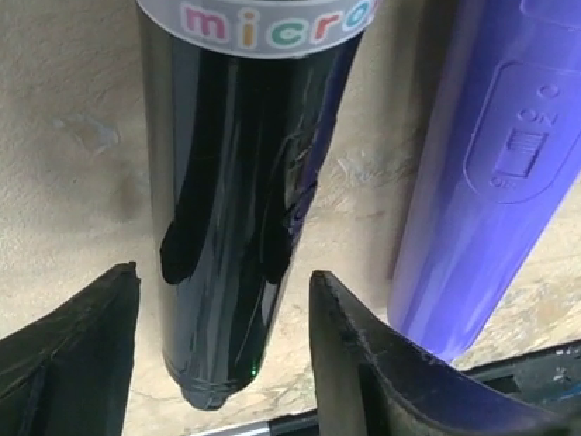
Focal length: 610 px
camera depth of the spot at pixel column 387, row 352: 93 mm.
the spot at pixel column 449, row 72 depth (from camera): 117 mm.
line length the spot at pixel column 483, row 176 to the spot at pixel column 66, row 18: 86 mm.
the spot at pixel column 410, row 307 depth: 185 mm.
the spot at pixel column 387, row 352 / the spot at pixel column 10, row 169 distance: 91 mm.
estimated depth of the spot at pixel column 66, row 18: 105 mm.
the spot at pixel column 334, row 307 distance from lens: 113 mm.
